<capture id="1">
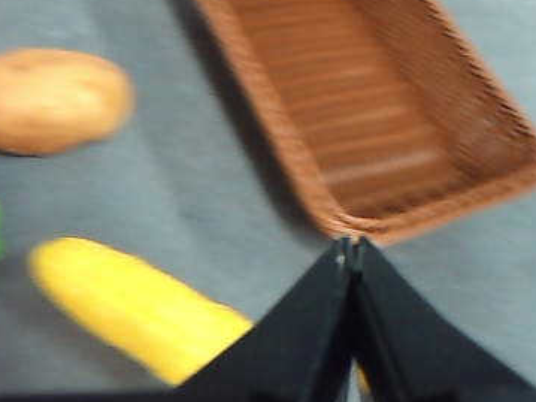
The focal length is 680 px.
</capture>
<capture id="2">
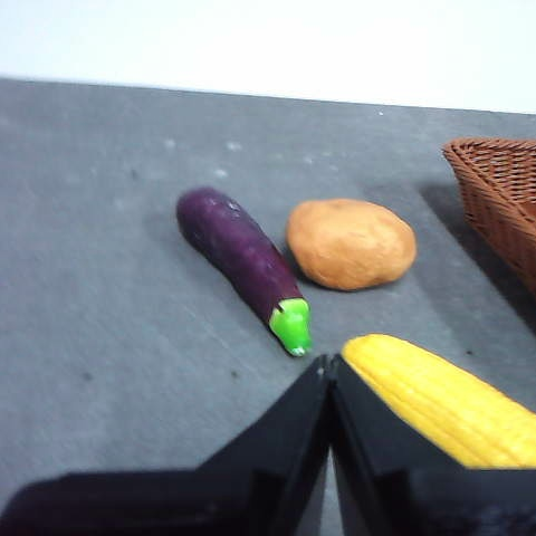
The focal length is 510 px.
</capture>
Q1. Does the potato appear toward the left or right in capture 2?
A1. right

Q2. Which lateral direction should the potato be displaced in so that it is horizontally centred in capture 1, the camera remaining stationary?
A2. right

